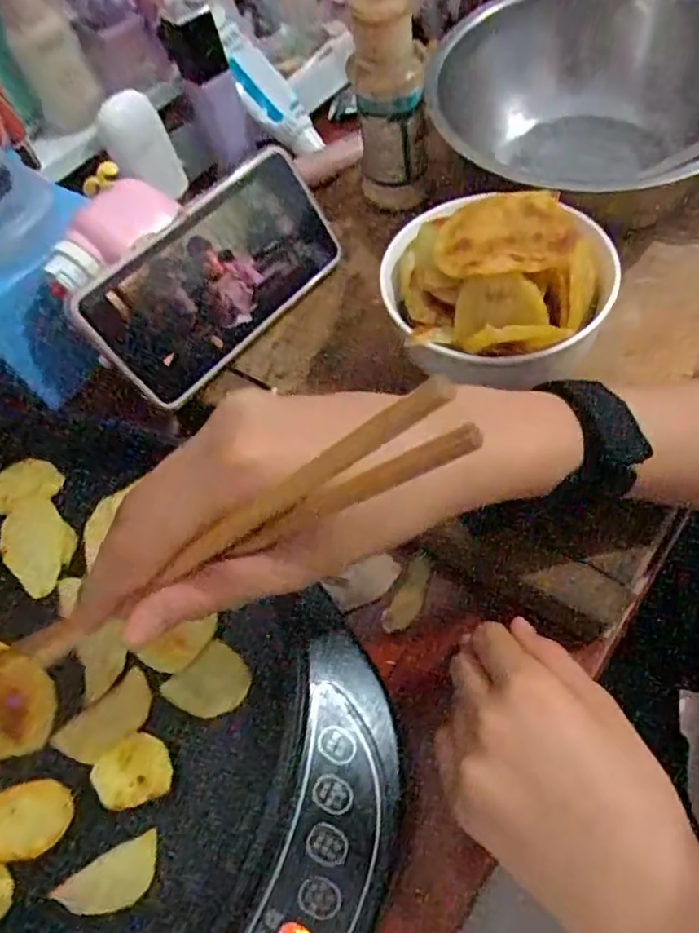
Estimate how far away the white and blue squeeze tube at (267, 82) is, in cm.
52.1
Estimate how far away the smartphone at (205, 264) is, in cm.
38.2
